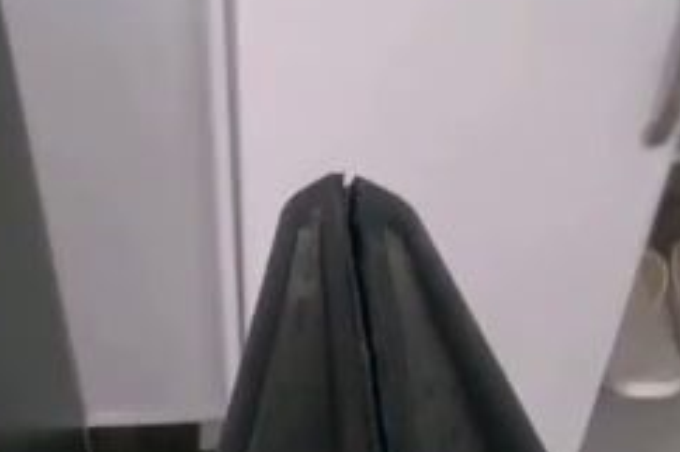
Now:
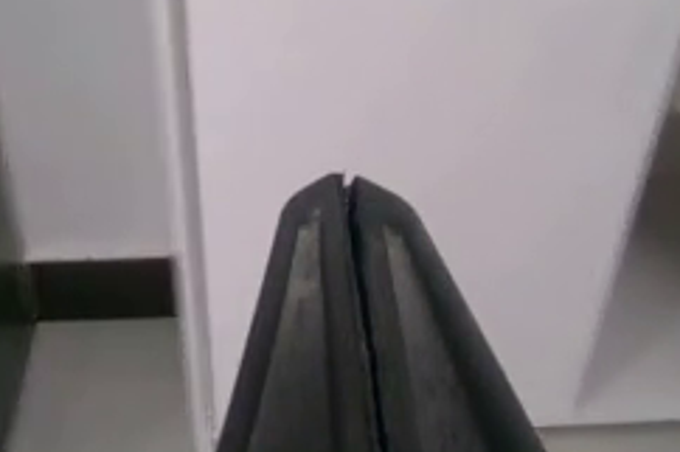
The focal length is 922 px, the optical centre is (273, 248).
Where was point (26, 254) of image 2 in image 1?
[88, 419]
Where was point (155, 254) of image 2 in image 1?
[196, 418]
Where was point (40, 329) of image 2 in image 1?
out of view
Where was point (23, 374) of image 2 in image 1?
out of view
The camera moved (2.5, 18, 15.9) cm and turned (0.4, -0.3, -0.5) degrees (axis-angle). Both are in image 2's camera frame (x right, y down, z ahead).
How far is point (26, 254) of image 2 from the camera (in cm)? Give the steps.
Match in image 1: (88, 419)
Lens distortion: small
With the camera's turn undone = (88, 419) rotated by (-0.4, 0.3, 0.5) degrees = (91, 424)
Disparity in y = 424 - 254 = 170 px
Pixels from centre = 424 - 248 = 176 px
Depth = (focal length * move down - pixels from centre * move ahead) / disparity = (922 * 18 - 176 * 15.9) / 170 = (16596 - 2798.4) / 170 = 13797.6 / 170 = 81.2 cm
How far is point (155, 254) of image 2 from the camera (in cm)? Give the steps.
Match in image 1: (196, 418)
Lens distortion: small
With the camera's turn undone = (196, 418) rotated by (-0.4, 0.3, 0.5) degrees = (199, 424)
Disparity in y = 424 - 254 = 170 px
Pixels from centre = 424 - 248 = 176 px
Depth = (focal length * move down - pixels from centre * move ahead) / disparity = (922 * 18 - 176 * 15.9) / 170 = (16596 - 2798.4) / 170 = 13797.6 / 170 = 81.2 cm
